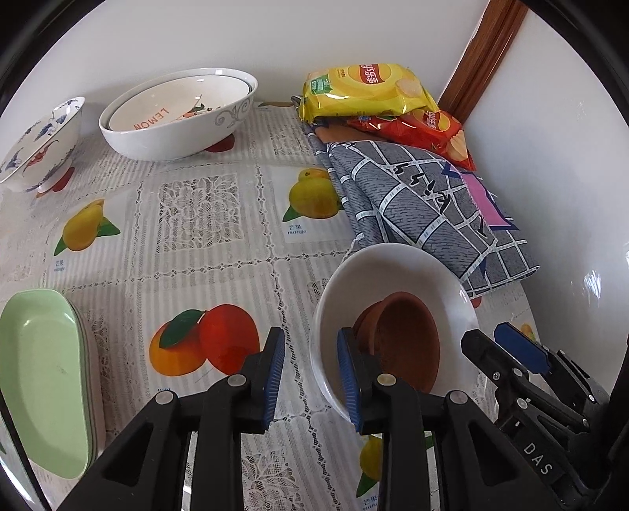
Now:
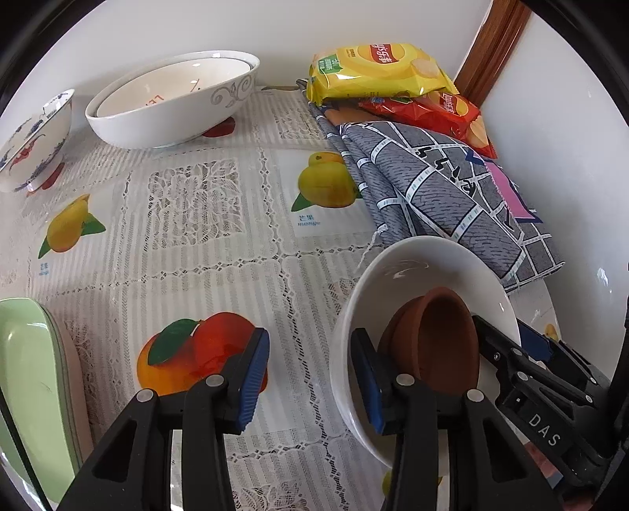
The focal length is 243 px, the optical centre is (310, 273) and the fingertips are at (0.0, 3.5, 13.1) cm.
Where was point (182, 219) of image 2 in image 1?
[189, 226]
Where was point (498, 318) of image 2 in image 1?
[457, 315]
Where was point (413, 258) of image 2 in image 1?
[378, 261]
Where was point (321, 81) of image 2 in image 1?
[313, 101]
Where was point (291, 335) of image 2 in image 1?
[280, 323]
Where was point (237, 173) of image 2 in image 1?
[237, 187]
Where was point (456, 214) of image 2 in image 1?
[420, 224]
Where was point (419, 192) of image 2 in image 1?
[390, 205]
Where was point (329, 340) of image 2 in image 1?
[312, 329]
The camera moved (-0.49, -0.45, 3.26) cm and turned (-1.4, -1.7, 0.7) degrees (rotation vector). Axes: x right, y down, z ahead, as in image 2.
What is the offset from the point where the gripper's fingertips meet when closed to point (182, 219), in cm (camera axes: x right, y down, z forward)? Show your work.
In image 1: (189, 226)
Lens distortion: large, but it has little effect on this depth
Without the rotation = (189, 226) rotated by (1.4, 1.7, -0.7) degrees = (197, 222)
Shift in x = 197 - 182 = 15 px
Pixels from centre = 197 - 310 = -113 px
Depth = (focal length × move right - pixels from centre × move ahead) / shift = (243 × (-0.49) - (-113) × 3.26) / 15 = (-119.07 - (-368.38)) / 15 = 249.31 / 15 = 16.6 cm
Right of the camera ≈ -9.9 cm
Down from the camera ≈ -4.2 cm
From the fingertips = (right, down, depth) - fingertips = (-9.9, -4.2, 16.6) - (0.0, 3.5, 13.1) = (-9.9, -7.7, 3.5) cm
Would the fingertips close on that exact spot? no
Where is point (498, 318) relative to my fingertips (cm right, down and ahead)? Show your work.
In image 1: (457, 315)
Lens distortion: too large to triangulate
Estimated depth ≈ 11.1 cm
Right of the camera ≈ 11.3 cm
Down from the camera ≈ 2.7 cm
From the fingertips = (right, down, depth) - fingertips = (11.3, 2.7, 11.1) - (0.0, 3.5, 13.1) = (11.3, -0.8, -2.0) cm
Would the fingertips close on that exact spot? no
